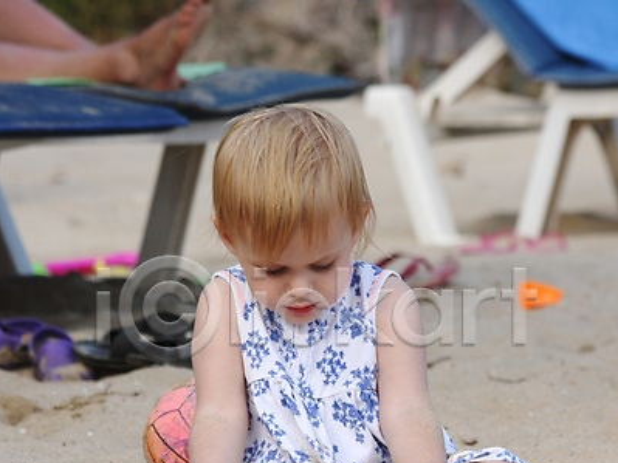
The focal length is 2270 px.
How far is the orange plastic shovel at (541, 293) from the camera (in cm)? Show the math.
Endpoints: (518, 294), (564, 294)
Actual span ≈ 15.3 cm
Apparent span = 564 − 518 = 46 px
Distance from the camera = focal length × actual span / apparent span = 2270 × 15.3 / 46 = 755.0 cm
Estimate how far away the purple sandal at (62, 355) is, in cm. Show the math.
Endpoints: (34, 371), (90, 371)
Actual span ≈ 15.3 cm
Apparent span = 90 − 34 = 56 px
Distance from the camera = focal length × actual span / apparent span = 2270 × 15.3 / 56 = 620.2 cm
